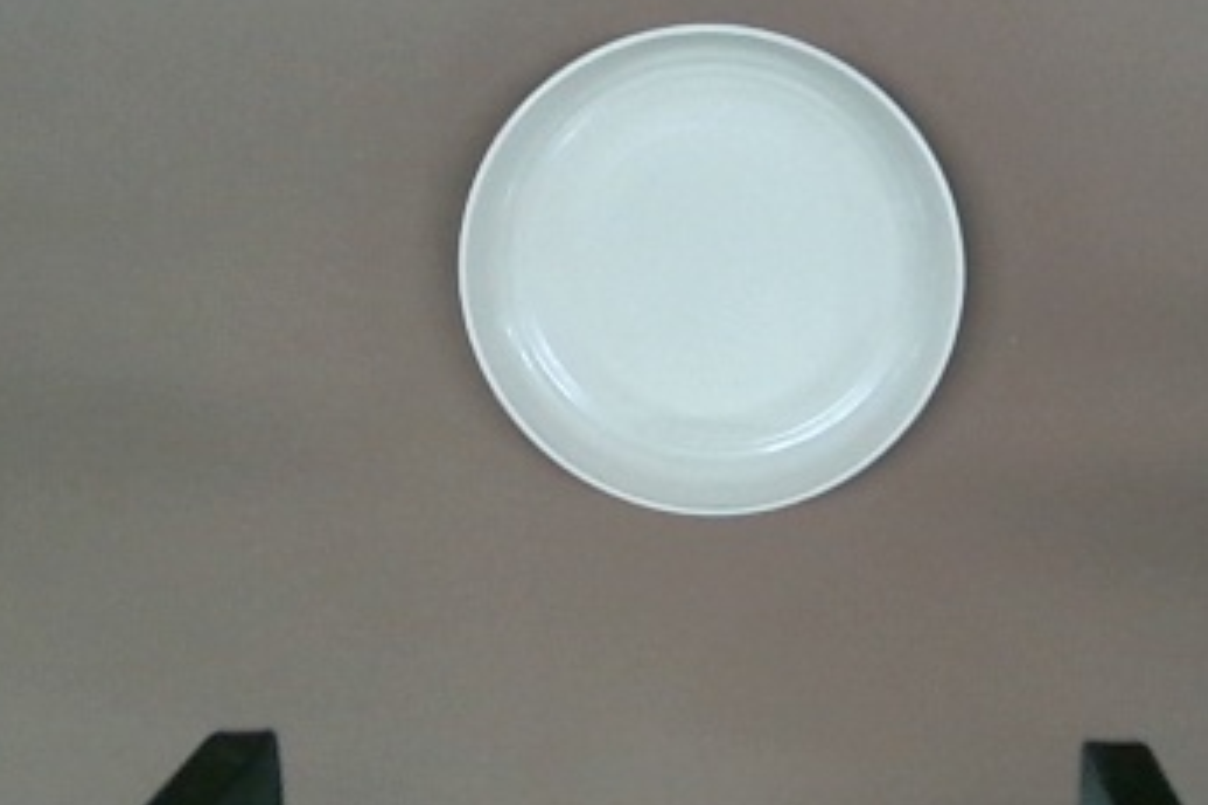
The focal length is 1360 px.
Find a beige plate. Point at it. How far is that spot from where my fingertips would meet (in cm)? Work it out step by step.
Where the fingertips would meet: pixel (693, 771), depth ≈ 16.4 cm
Beige plate: pixel (712, 271), depth ≈ 55.5 cm
Forward = object depth - fingertip depth = 55.5 - 16.4 = 39.1 cm
Right of the fingertips ≈ -1.8 cm
Down from the fingertips ≈ -6.3 cm
Straight-line distance = √(forward² + right² + down²) = √(39.1² + (-1.8)² + (-6.3)²) = 39.6 cm
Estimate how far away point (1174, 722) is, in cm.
59.9
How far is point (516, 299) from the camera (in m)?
0.554
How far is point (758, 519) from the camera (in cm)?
58.3
